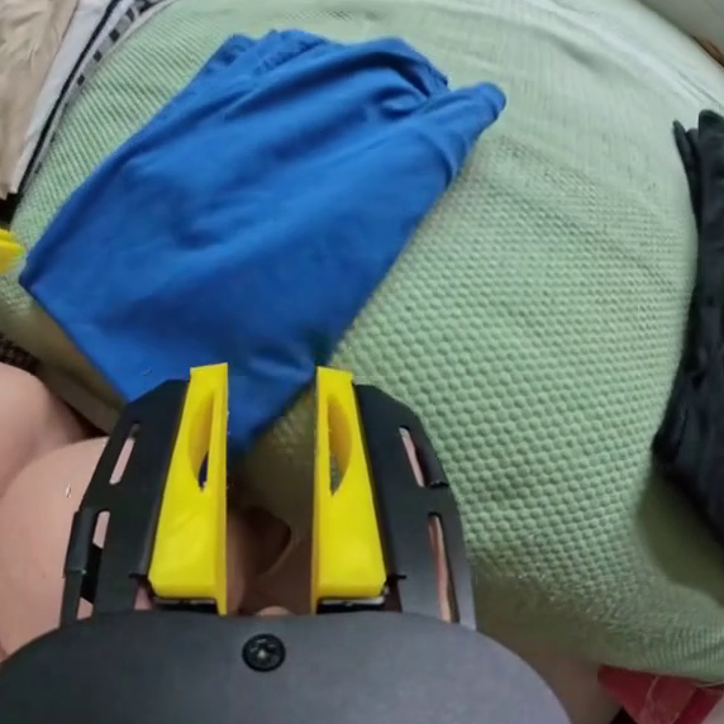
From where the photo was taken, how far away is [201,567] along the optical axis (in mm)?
56

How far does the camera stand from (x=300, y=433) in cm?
18.4

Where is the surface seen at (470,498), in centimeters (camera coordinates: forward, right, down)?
(18.2, 6.1, 7.1)

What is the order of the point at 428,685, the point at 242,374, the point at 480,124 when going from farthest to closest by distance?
1. the point at 480,124
2. the point at 242,374
3. the point at 428,685

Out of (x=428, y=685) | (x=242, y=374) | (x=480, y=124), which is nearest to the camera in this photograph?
(x=428, y=685)

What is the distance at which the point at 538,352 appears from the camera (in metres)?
0.197

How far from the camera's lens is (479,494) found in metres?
0.182

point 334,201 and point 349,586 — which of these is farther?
point 334,201

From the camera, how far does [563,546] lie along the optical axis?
0.588ft

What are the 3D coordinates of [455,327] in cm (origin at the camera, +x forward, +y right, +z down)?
(19.6, 5.2, -1.9)

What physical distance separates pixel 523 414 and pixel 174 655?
192 mm

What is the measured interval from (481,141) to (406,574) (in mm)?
286

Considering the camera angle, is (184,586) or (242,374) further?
(242,374)

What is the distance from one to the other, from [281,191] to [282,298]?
7.4cm

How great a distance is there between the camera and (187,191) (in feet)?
0.627

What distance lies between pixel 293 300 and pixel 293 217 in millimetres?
51

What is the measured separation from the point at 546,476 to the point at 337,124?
25.3cm

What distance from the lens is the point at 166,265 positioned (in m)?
0.186

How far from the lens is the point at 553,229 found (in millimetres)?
224

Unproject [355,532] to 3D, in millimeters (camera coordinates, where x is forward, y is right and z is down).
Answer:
(70, 0, 35)

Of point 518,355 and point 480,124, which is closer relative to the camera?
point 518,355

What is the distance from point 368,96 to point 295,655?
293 millimetres

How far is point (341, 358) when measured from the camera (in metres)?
0.190
